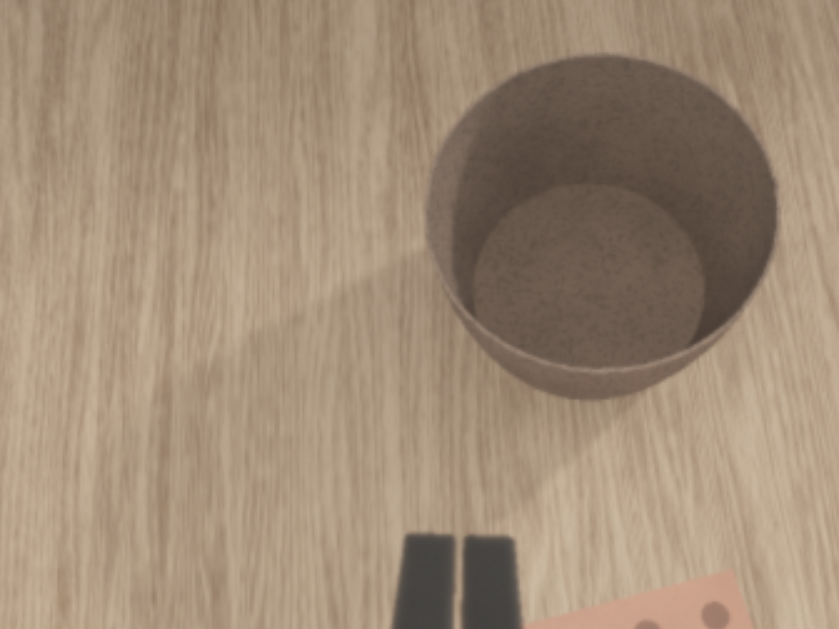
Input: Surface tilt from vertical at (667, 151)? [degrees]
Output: 9
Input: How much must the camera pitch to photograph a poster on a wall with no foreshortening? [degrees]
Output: 69
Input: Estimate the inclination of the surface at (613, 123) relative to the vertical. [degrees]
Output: 8
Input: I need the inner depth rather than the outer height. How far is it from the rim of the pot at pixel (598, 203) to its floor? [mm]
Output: 80
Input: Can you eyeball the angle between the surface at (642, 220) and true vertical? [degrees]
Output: 90
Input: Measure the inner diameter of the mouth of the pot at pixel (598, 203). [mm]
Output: 121
